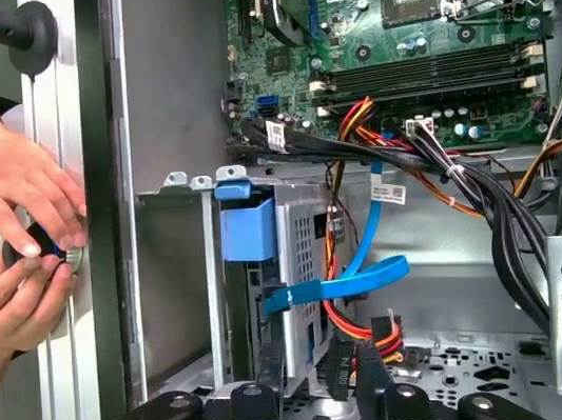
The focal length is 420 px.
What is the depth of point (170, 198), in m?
0.279
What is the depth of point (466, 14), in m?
0.296
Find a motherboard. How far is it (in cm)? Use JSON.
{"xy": [427, 25], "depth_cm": 30.7}
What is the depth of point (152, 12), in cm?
27.3
